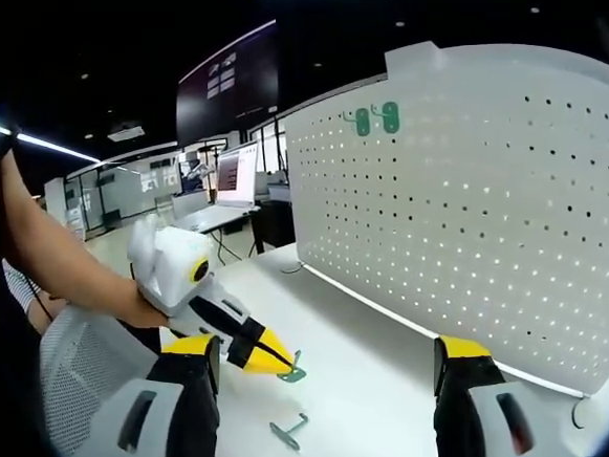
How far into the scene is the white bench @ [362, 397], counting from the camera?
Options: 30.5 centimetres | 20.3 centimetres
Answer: 20.3 centimetres
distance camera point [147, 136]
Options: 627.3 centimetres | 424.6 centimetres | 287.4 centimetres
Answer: 424.6 centimetres
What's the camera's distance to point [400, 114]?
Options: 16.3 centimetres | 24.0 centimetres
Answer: 24.0 centimetres
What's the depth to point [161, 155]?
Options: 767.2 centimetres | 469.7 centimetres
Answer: 469.7 centimetres
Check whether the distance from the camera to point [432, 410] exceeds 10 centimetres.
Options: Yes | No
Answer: Yes
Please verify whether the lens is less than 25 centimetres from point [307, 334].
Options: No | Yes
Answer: No
